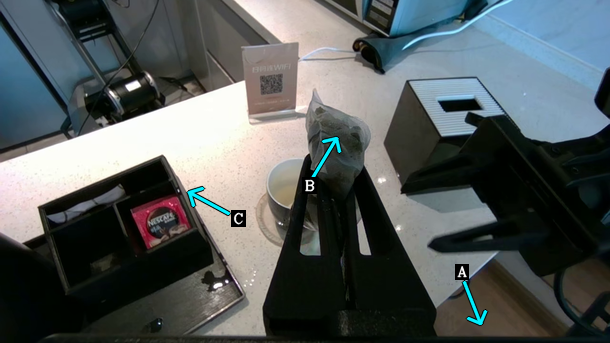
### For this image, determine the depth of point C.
about 53.4 cm

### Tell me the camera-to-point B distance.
about 11.1 cm

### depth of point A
about 114.4 cm

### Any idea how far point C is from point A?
about 116.6 cm

